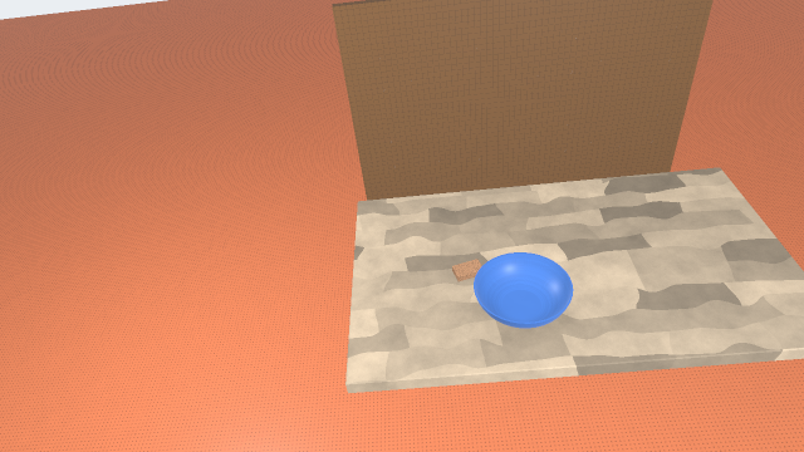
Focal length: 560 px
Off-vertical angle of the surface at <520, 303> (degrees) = 90 degrees
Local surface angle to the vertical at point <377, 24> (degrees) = 0 degrees
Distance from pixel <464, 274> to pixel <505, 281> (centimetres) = 8.2cm
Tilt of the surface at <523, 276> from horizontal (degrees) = 38 degrees
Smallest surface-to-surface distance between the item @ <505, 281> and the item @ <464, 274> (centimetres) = 3.1cm
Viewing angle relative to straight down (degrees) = 50 degrees
